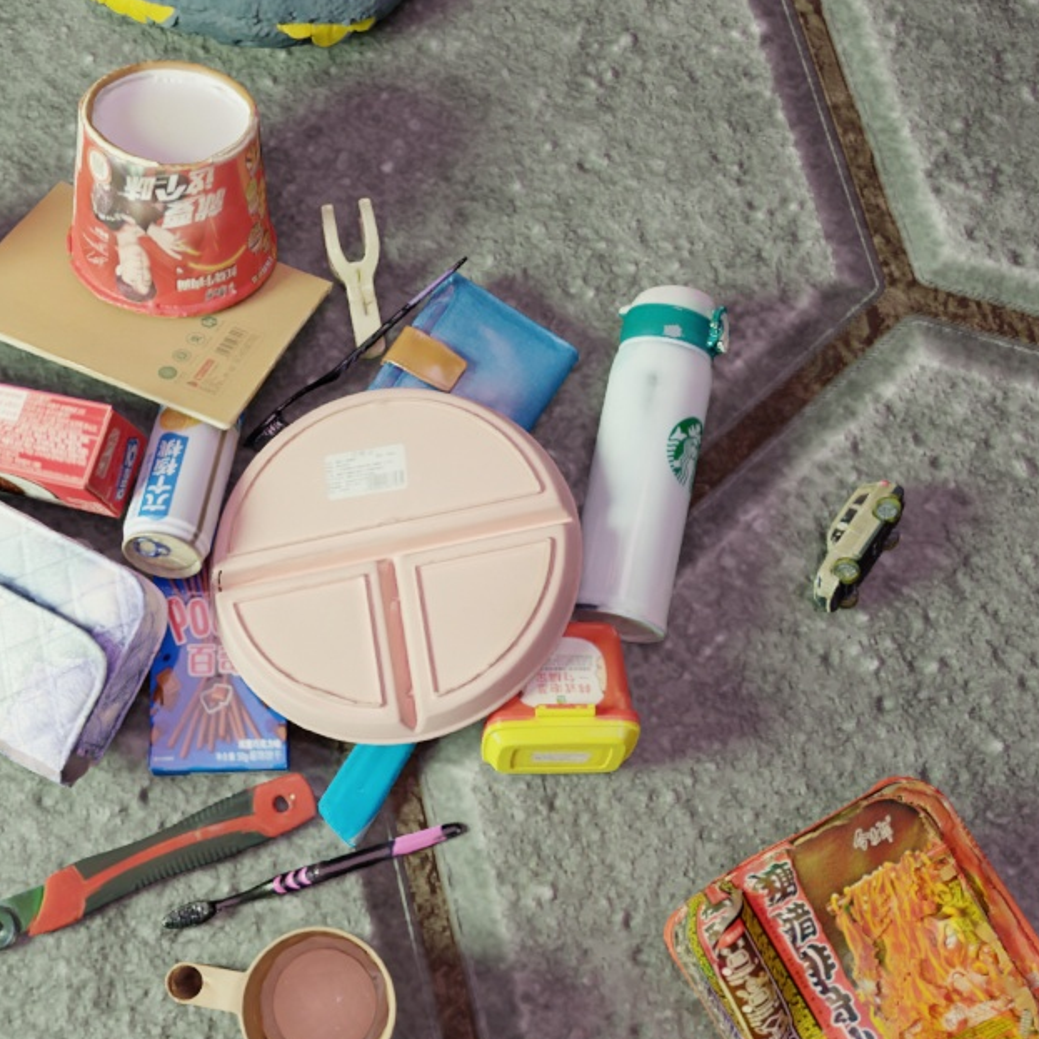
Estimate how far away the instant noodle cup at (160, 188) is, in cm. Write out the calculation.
Opposite edges: (171, 61), (171, 316)
True size parallel to the image plane ≈ 16.1 cm
Size in pixels = 316 − 61 = 255 px
Focal length ≈ 1530 px
Distance = focal length × true size ÷ size in pixels = 1530 × 16.1 ÷ 255 = 96.6 cm
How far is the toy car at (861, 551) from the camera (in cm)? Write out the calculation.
Opposite edges: (896, 483), (816, 605)
True size parallel to the image plane ≈ 9.1 cm
Size in pixels = √((896 − 816)² + (605 − 483)²) = 146 px
Distance = focal length × true size ÷ size in pixels = 1530 × 9.1 ÷ 146 = 95.4 cm
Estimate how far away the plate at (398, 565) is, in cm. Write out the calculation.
Opposite edges: (210, 569), (581, 569)
True size parallel to the image plane ≈ 22.2 cm
Size in pixels = 581 − 210 = 371 px
Distance = focal length × true size ÷ size in pixels = 1530 × 22.2 ÷ 371 = 91.6 cm
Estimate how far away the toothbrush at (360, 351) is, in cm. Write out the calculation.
Opposite edges: (245, 447), (462, 258)
True size parallel to the image plane ≈ 18.6 cm
Size in pixels = √((462 − 245)² + (447 − 258)²) = 288 px
Distance = focal length × true size ÷ size in pixels = 1530 × 18.6 ÷ 288 = 98.8 cm
